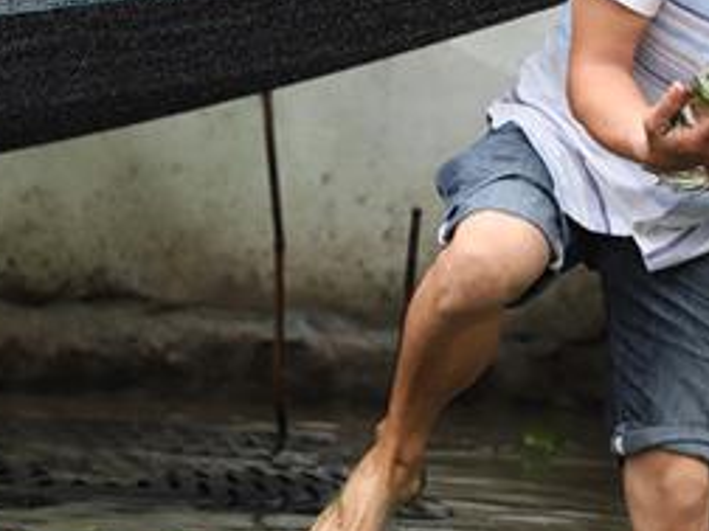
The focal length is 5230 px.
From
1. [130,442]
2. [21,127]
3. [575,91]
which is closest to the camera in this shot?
[575,91]

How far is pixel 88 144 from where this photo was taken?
12.1 metres

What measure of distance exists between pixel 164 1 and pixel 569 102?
3.58 feet

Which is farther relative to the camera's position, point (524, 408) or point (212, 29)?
point (524, 408)

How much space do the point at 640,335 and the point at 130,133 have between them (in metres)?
4.93

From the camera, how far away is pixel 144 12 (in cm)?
787

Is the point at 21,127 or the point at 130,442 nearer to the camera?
the point at 21,127

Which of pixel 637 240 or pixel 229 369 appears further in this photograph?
pixel 229 369

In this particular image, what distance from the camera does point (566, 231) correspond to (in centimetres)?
722

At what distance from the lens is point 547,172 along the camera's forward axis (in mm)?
7224

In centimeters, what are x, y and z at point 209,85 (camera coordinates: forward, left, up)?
(830, 23, 29)

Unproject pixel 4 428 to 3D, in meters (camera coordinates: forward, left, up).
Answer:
(11.20, 0.75, -0.35)

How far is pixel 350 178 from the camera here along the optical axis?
12.3 meters

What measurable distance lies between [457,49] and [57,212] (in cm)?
101

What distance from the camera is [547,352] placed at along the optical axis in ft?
40.7

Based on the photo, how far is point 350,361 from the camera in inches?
483

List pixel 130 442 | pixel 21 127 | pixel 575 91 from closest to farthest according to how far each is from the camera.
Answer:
pixel 575 91, pixel 21 127, pixel 130 442

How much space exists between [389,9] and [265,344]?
4238 mm

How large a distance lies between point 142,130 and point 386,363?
794mm

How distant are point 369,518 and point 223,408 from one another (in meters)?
4.79

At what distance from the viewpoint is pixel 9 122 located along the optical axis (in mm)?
8276

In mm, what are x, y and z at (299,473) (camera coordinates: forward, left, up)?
(10333, 108, -411)

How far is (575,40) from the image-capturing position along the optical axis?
22.7ft
